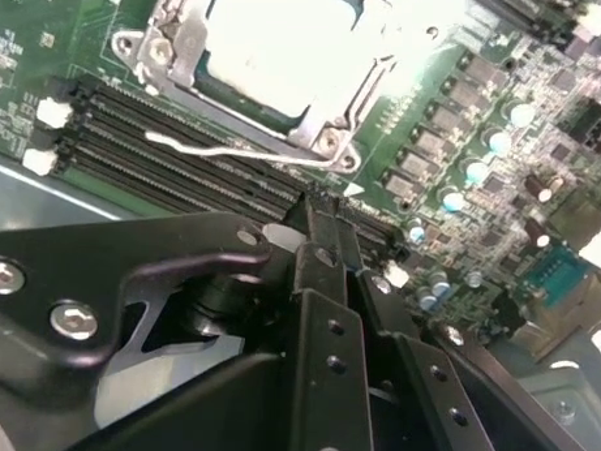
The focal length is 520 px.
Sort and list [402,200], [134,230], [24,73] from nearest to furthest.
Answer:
[134,230]
[24,73]
[402,200]

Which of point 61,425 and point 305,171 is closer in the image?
point 61,425

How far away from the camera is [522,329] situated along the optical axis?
0.223 m

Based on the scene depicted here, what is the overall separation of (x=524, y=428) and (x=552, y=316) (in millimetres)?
152

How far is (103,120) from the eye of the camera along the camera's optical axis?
0.194 meters

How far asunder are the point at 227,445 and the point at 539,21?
0.584ft

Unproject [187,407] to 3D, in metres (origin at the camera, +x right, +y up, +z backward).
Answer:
(-0.015, -0.025, -0.069)

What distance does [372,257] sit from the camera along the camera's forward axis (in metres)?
0.226

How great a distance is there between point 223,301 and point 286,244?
0.028m

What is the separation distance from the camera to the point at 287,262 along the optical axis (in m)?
0.120

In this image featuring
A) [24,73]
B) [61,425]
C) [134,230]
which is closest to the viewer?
[61,425]

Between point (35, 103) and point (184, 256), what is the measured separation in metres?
0.138

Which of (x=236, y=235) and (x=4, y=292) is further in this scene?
(x=236, y=235)

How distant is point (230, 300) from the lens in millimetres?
106

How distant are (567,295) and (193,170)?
0.556ft

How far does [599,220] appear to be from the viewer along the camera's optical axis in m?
0.200

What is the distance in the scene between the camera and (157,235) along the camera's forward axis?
0.313ft

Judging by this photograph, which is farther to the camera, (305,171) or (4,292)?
(305,171)

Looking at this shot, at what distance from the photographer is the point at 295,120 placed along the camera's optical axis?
197 millimetres

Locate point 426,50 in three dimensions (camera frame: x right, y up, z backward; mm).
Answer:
(45, 63, -189)

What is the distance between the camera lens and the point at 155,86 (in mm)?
189

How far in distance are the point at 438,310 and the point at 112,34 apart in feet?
0.601

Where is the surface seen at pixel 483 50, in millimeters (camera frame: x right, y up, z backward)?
(65, 63, -190)
